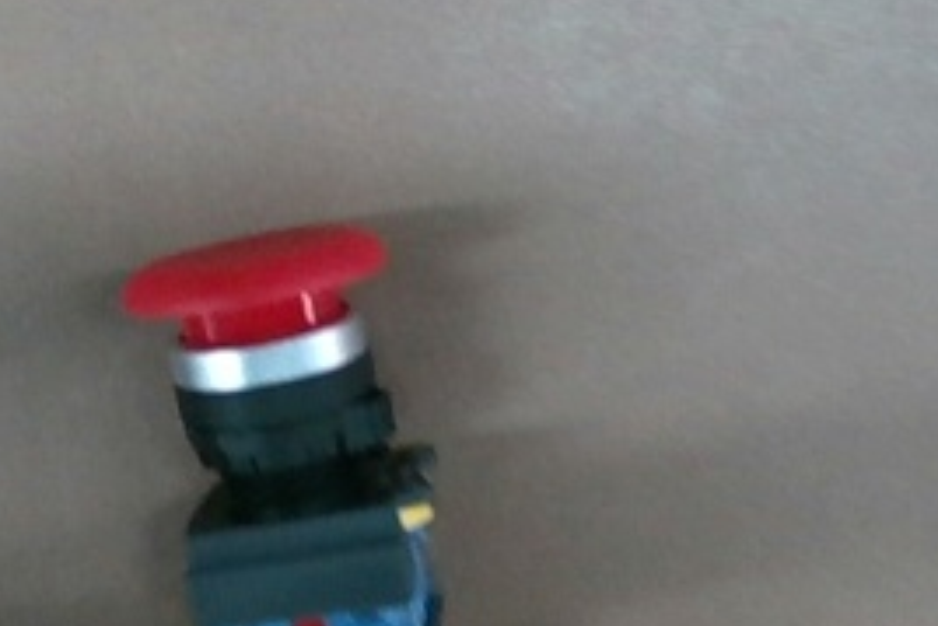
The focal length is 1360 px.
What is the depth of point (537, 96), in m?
0.21
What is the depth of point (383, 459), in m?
0.21
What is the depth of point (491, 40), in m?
0.21
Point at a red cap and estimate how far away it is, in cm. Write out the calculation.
Location: (253, 281)
Edges: (133, 314), (383, 264)
Apparent size = √((383 − 133)² + (314 − 264)²) = 255 px
Actual size ≈ 3.7 cm
Distance from the camera = focal length × actual size ÷ apparent size = 1360 × 3.7 ÷ 255 = 19.7 cm
